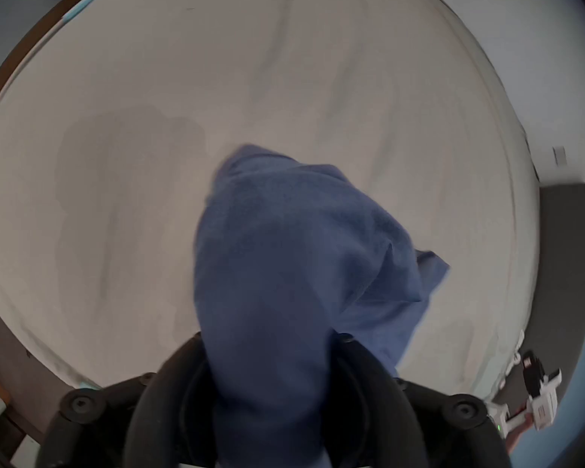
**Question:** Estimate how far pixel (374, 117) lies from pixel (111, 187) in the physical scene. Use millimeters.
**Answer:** That's roughly 237 millimeters.

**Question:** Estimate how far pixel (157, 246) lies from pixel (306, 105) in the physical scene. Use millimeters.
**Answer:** That's roughly 159 millimeters.

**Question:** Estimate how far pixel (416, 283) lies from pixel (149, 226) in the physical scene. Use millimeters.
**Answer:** That's roughly 230 millimeters.

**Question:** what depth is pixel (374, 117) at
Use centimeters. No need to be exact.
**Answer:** Depth: 19 centimeters.

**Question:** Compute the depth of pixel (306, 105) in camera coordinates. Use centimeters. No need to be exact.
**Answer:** It's 16 centimeters away.

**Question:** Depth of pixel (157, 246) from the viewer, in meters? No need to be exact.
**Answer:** Around 0.12 meters.

